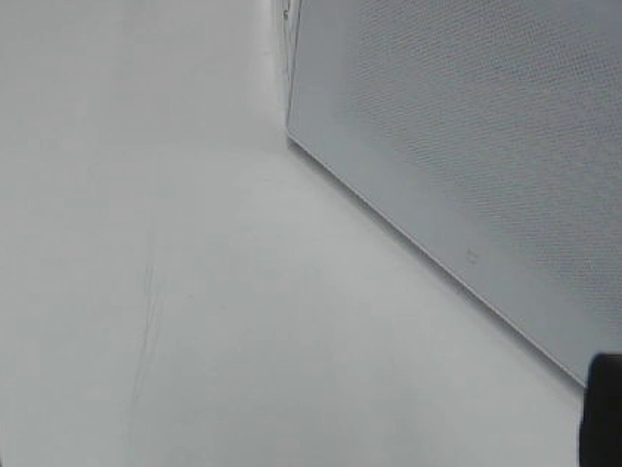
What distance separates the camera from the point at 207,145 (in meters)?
0.535

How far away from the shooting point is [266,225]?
1.591 feet

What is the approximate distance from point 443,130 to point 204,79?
247 mm

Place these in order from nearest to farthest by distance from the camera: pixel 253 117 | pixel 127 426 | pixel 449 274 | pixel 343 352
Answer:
pixel 127 426, pixel 343 352, pixel 449 274, pixel 253 117

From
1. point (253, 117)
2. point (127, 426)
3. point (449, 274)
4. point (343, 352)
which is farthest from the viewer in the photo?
point (253, 117)

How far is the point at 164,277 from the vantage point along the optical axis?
449mm

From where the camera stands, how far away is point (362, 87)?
45.2cm

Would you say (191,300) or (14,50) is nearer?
(191,300)

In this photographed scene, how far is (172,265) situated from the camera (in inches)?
17.95

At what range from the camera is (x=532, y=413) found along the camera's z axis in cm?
40.4

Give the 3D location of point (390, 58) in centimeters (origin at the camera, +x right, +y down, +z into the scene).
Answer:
(4.6, -10.1, 42.2)

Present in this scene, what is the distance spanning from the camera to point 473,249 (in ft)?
1.447

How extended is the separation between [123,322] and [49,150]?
167 mm

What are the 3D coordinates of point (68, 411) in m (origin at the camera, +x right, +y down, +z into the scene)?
(-0.128, 0.094, 0.384)

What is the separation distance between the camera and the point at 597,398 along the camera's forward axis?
11.8cm

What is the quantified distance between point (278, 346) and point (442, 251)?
0.124m

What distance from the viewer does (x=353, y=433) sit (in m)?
0.387

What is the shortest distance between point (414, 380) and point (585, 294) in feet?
0.337

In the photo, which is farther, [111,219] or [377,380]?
[111,219]

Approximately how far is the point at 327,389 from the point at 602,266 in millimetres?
157

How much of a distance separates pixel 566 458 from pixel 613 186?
14.6cm

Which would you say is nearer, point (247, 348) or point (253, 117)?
point (247, 348)

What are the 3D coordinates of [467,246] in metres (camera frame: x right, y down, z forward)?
(0.095, 0.008, 0.444)
